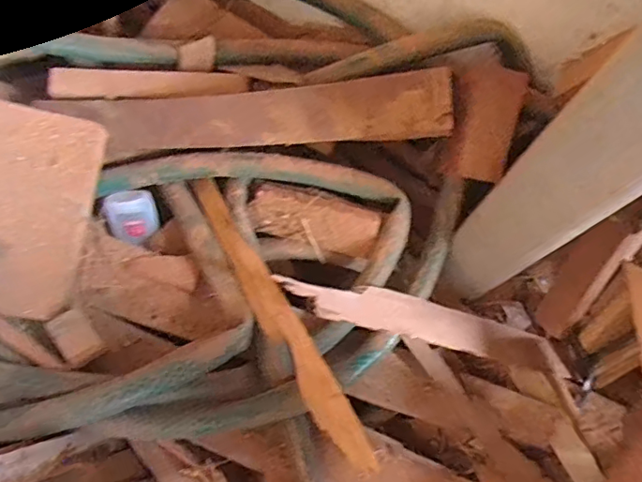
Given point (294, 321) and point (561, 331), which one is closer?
point (294, 321)

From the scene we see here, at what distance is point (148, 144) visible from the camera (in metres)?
0.40

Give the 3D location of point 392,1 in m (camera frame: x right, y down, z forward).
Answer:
(0.055, -0.184, 0.413)

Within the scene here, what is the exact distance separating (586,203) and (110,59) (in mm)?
352

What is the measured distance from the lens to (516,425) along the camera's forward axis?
0.43m

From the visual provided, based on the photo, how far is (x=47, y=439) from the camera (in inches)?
12.77

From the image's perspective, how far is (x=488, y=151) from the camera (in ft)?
1.21

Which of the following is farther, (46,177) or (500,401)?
(500,401)

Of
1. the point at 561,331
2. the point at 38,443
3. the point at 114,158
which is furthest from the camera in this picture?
the point at 561,331

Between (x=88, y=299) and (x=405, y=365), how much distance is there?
0.24 m

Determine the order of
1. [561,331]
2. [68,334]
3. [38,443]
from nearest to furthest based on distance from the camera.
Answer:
1. [38,443]
2. [68,334]
3. [561,331]

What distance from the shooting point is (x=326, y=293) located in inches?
13.72

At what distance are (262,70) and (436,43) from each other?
133mm

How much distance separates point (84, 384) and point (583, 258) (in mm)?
412

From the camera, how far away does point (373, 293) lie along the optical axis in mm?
379

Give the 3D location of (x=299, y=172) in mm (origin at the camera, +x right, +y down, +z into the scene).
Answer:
(-16, -51, 401)

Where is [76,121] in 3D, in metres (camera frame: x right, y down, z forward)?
(-0.173, -0.085, 0.382)

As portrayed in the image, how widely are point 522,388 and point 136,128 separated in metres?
0.37

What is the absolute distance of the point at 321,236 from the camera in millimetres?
409

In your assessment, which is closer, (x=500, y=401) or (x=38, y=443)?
(x=38, y=443)

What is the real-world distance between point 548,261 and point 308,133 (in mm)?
267

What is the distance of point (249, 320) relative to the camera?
0.37m

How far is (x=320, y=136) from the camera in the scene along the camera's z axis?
14.89 inches
